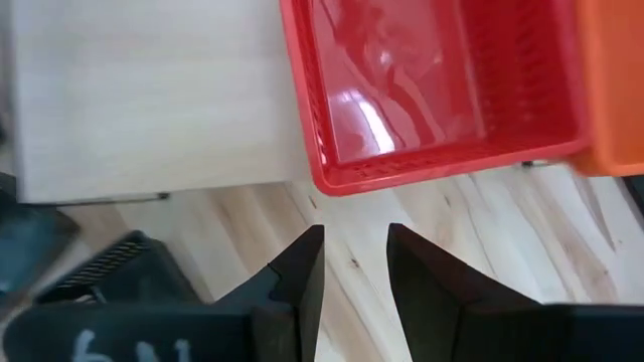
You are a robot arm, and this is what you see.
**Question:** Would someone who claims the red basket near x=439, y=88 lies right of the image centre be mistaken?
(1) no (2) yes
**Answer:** 1

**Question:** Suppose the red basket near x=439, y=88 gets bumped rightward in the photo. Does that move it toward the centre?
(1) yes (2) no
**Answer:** 2

